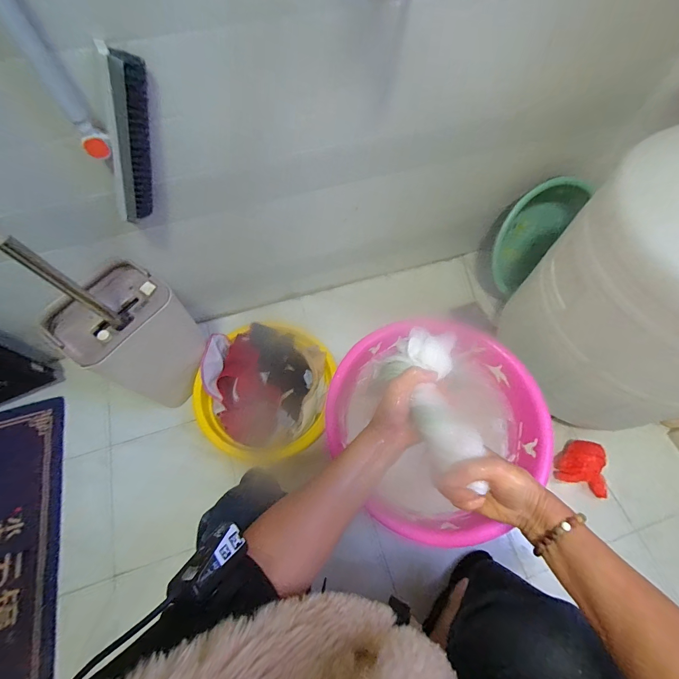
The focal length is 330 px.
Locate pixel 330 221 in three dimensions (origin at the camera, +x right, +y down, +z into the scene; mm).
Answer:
(-26, -348, 969)

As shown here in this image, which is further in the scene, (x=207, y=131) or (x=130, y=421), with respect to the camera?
(x=130, y=421)

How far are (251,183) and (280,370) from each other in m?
0.46

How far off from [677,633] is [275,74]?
897 millimetres

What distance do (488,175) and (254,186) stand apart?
704 mm

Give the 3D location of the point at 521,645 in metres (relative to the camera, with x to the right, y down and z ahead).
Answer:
(0.188, 0.315, 0.338)

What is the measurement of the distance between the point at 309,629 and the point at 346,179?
0.92 metres

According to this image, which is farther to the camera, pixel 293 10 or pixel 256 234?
pixel 256 234

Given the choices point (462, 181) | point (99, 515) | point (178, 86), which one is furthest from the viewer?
point (462, 181)

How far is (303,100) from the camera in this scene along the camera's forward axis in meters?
0.69

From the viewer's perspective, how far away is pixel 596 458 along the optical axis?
0.78m

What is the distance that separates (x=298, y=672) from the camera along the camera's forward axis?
0.23m

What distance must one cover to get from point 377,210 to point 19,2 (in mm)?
787

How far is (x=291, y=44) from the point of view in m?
0.58

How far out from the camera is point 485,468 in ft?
1.17

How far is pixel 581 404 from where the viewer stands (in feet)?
2.44

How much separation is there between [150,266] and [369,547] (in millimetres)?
799

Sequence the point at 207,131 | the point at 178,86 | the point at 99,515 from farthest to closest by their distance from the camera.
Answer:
the point at 99,515 → the point at 207,131 → the point at 178,86

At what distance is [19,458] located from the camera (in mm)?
809

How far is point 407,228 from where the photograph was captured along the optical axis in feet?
3.53

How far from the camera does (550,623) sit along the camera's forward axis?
1.114 feet

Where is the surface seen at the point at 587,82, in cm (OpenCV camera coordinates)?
(61.3, -63.5, 81.1)
